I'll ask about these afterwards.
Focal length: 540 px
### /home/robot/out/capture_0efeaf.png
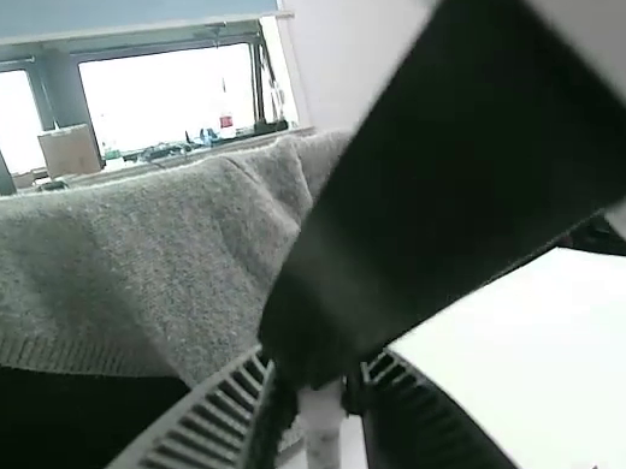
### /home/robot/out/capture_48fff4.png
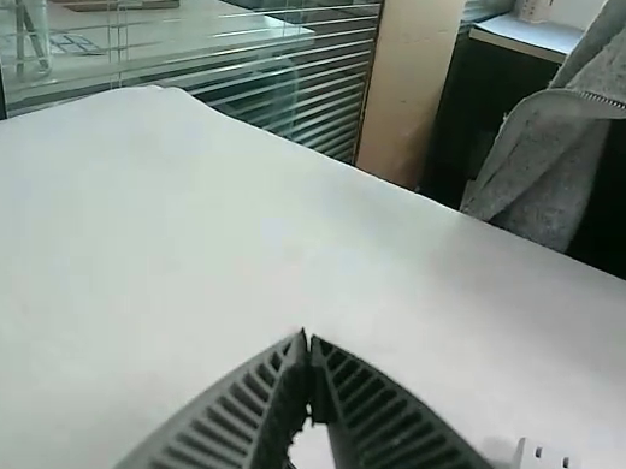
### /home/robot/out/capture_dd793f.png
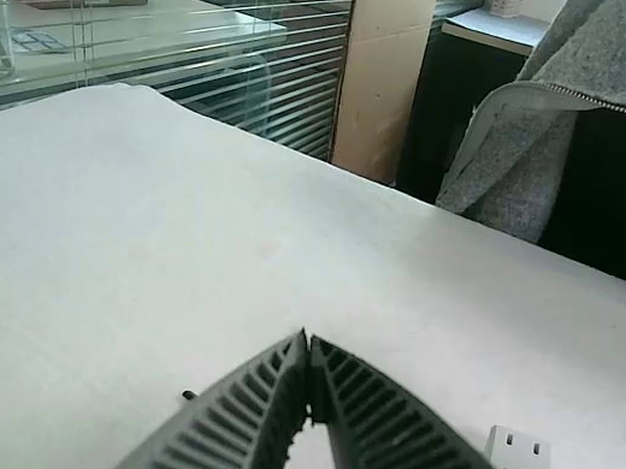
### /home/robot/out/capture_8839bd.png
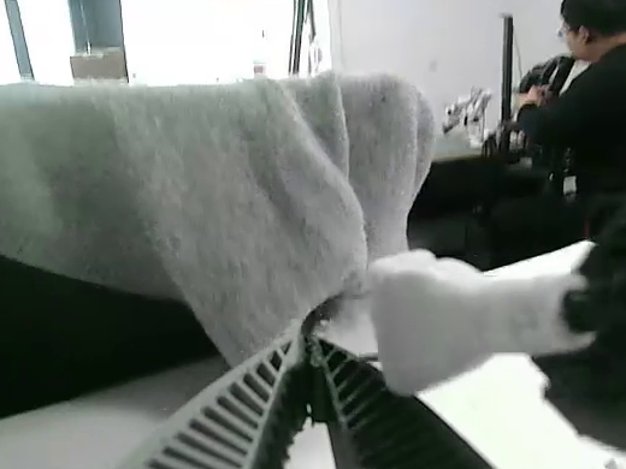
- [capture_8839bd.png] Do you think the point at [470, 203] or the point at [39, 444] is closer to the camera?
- the point at [39, 444]
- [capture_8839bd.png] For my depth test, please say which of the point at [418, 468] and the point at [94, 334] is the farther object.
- the point at [94, 334]
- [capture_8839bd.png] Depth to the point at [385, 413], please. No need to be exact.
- 0.1 m
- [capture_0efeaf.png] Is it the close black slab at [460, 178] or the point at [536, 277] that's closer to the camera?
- the close black slab at [460, 178]
